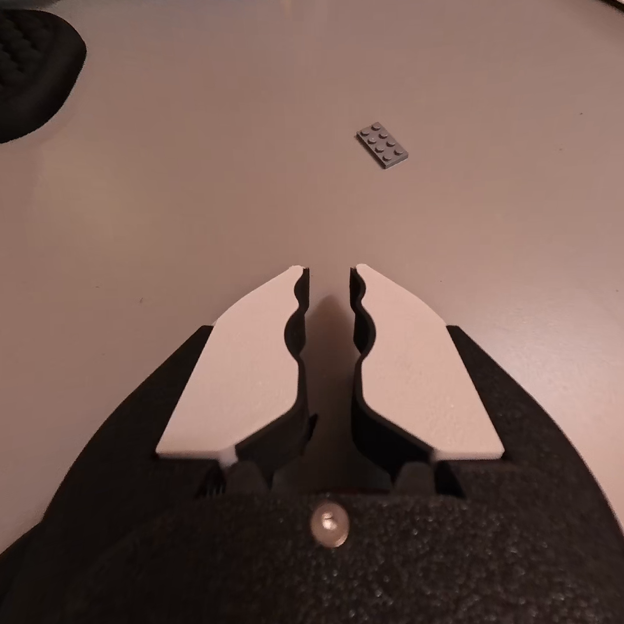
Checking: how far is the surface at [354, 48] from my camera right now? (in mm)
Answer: 226
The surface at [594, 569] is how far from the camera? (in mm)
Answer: 48
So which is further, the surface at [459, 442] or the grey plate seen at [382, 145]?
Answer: grey plate seen at [382, 145]
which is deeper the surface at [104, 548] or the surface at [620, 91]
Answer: surface at [620, 91]
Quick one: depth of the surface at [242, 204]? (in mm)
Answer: 190
